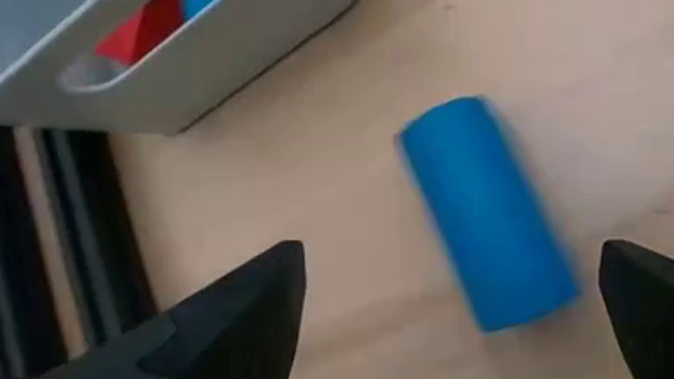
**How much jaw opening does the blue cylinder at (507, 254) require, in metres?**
0.029

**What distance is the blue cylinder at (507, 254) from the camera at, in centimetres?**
14.7

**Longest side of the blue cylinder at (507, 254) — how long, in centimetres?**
6.3

